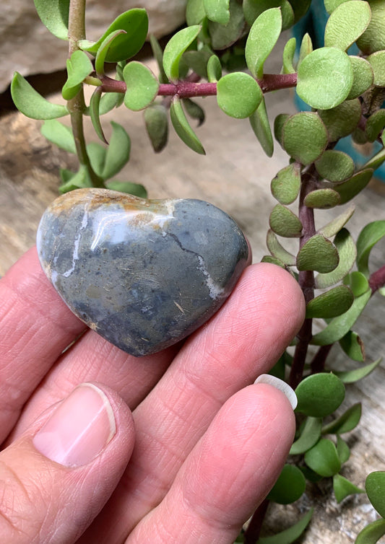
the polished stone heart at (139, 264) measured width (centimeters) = 5
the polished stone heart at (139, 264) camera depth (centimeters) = 19
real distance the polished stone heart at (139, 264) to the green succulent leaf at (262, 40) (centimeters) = 6
